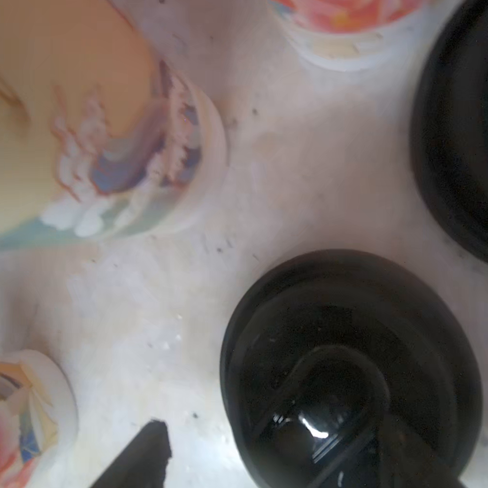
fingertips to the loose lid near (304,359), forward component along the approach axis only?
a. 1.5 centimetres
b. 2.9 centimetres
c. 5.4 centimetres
a
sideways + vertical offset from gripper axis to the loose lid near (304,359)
right by 1.0 centimetres, up by 1.8 centimetres
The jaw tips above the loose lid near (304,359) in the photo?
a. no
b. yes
a
